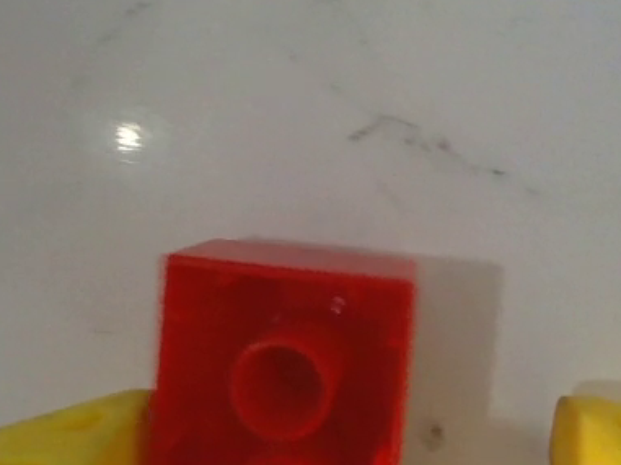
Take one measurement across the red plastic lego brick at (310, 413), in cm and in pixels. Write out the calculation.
True size ≈ 3.2 cm
Opposite edges: (152, 398), (402, 422)
Apparent size = √((402 − 152)² + (422 − 398)²) = 251 px
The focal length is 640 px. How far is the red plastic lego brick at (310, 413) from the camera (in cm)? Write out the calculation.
Depth = focal length × true size ÷ apparent size = 640 × 3.2 ÷ 251 = 8.2 cm
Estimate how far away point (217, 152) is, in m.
0.10
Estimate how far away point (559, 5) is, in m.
0.10
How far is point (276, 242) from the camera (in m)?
0.10
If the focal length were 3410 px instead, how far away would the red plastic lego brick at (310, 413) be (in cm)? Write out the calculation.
Depth = focal length × true size ÷ apparent size = 3410 × 3.2 ÷ 251 = 43.5 cm
